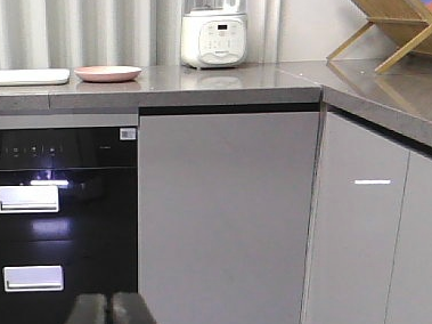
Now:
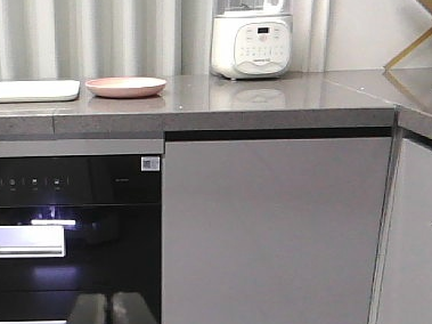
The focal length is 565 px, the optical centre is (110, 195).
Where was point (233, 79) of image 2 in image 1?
[198, 68]
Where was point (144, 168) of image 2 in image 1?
[122, 137]
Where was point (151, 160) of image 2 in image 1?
[128, 131]
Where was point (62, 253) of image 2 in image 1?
[56, 209]
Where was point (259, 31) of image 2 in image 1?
[219, 27]
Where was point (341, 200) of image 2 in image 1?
[280, 162]
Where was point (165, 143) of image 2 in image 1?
[140, 117]
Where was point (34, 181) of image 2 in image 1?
[33, 149]
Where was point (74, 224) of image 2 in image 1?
[67, 184]
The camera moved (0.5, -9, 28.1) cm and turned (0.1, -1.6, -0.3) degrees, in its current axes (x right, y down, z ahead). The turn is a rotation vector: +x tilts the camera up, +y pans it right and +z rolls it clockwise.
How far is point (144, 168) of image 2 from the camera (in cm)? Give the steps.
Match in image 1: (122, 137)
Lens distortion: small
Without the rotation = (122, 137) rotated by (-0.1, 1.6, 0.3) degrees = (138, 138)
Disparity in y = 138 - 168 = -30 px
Pixels from centre = 138 - 195 = -57 px
Depth = (focal length · move down - pixels from centre · move ahead) / disparity = (565 · (-9) - (-57) · 28.1) / (-30) = (-5085 - (-1601.7)) / (-30) = -3483.3 / (-30) = 116.1 cm
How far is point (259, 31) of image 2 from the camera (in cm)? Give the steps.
Match in image 1: (219, 27)
Lens distortion: small
Without the rotation = (219, 27) rotated by (-0.1, 1.6, 0.3) degrees = (236, 28)
Disparity in x = 236 - 259 = -23 px
Pixels from centre = 236 - 110 = 126 px
Depth = (focal length · move right - pixels from centre · move ahead) / disparity = (565 · 0.5 - 126 · 28.1) / (-23) = (282.5 - 3540.6) / (-23) = -3258.1 / (-23) = 141.7 cm
